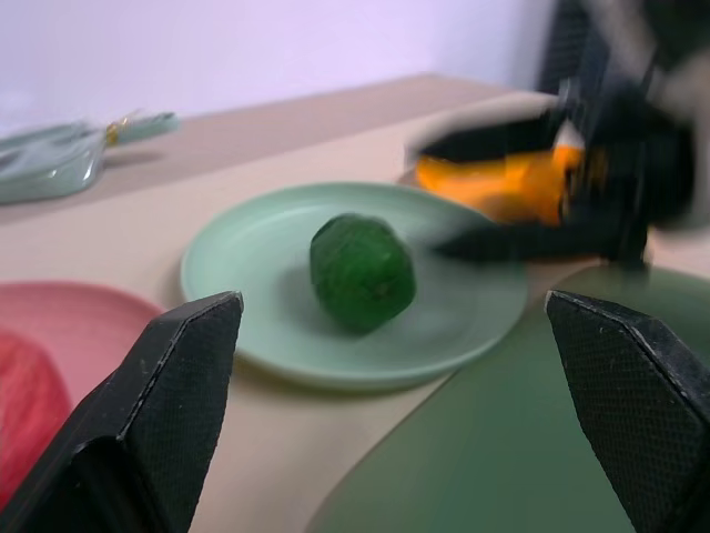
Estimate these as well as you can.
> Is the spot at (383, 333) nearer the camera than the spot at (252, 204), or is it the reverse?
the spot at (383, 333)
> Work out whether the spot at (597, 425) or the spot at (403, 321) is the more distant one.
the spot at (403, 321)
> what is distance between the spot at (305, 450) and the spot at (691, 140)
Roughly is fine.
18cm
> Identify the one closer to the camera: the spot at (639, 464) or the spot at (691, 140).
the spot at (639, 464)
> how far apart the spot at (252, 204) and the spot at (383, 333)
Roughly is fine.
13cm
> Quick one: depth of the spot at (305, 450)? Roughly is fine.
17cm
> So how far is the spot at (597, 425) from the spot at (403, 321)? Roughly is fine.
15cm
